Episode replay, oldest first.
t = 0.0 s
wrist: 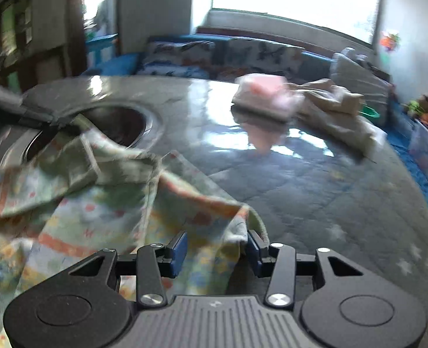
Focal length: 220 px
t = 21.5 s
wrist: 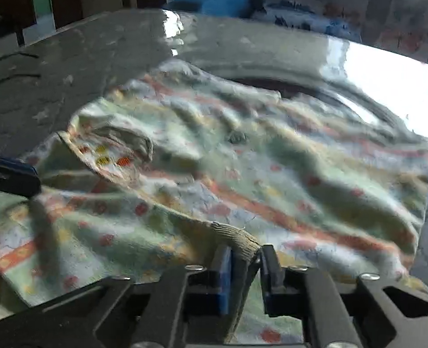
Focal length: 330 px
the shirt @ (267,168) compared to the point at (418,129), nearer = the shirt @ (267,168)
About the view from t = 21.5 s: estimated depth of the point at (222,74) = 411 millimetres
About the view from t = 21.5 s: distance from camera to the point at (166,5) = 1461 millimetres
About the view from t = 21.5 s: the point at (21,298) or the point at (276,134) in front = the point at (21,298)
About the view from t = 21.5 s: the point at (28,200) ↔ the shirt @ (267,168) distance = 187 millimetres
